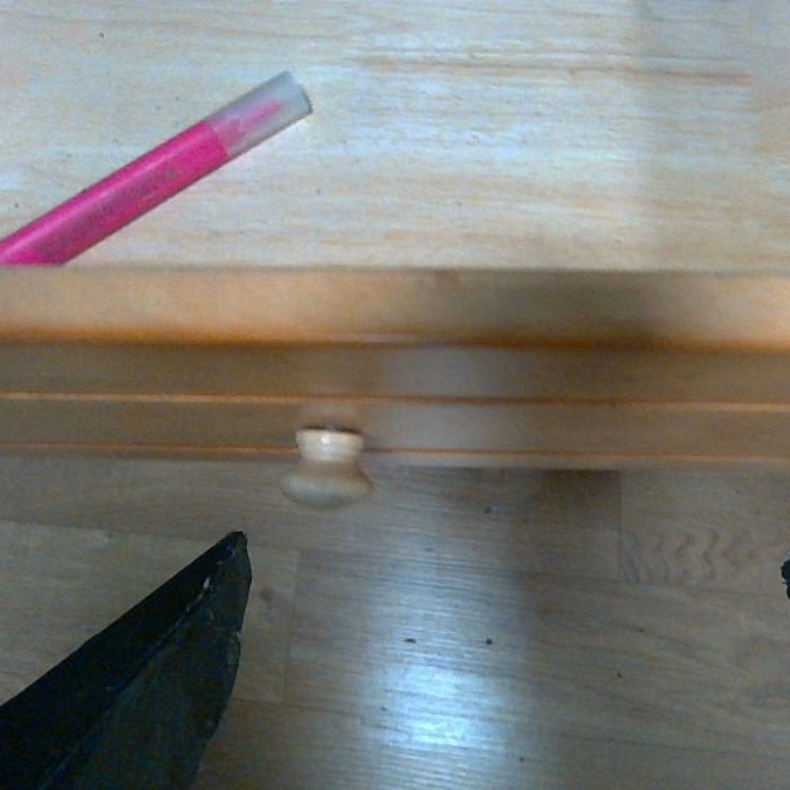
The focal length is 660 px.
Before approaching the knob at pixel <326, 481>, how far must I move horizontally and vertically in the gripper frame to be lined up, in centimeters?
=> In the gripper's frame, pointing the fingers straight at the knob at pixel <326, 481> calls for a shift of 4.1 cm to the left and 3.2 cm down.
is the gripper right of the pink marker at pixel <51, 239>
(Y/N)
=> Y
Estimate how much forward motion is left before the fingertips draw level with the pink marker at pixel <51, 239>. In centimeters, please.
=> Roughly 14.4 cm ahead of the tips.
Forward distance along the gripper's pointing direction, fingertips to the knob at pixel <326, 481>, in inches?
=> 2.4 in ahead.
